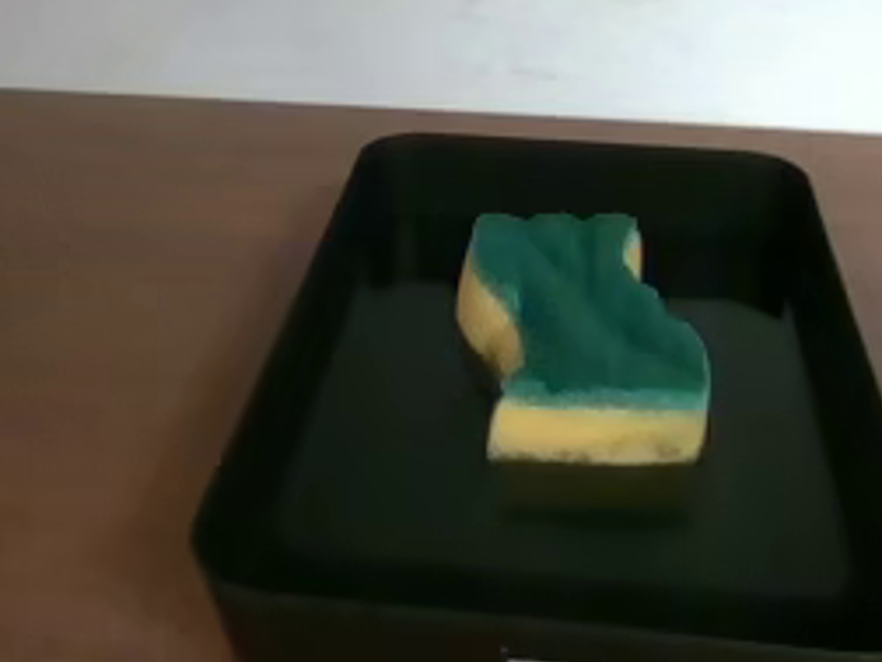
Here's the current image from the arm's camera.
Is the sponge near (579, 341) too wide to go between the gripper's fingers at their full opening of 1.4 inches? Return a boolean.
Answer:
true
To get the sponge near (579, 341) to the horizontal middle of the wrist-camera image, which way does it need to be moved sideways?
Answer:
left
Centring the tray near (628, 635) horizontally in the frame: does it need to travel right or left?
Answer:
left
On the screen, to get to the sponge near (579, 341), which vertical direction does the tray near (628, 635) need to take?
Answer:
up
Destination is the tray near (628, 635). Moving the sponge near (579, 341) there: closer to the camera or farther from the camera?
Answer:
closer
